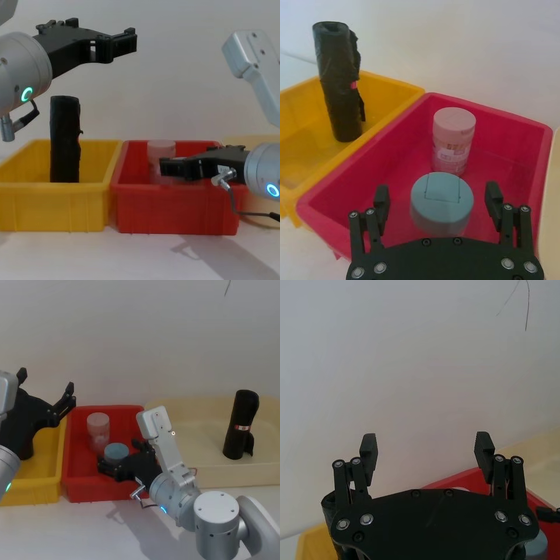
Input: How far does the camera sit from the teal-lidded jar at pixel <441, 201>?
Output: 17.5 centimetres
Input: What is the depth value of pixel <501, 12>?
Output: 31.6 centimetres
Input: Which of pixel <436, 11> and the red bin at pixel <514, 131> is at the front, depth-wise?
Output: the red bin at pixel <514, 131>
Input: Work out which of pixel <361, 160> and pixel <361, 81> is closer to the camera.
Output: pixel <361, 160>
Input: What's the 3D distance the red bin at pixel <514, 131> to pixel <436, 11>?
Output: 22.7 centimetres
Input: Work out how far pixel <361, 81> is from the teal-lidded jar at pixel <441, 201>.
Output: 28.9 centimetres
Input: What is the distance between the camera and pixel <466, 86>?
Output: 40.9 centimetres
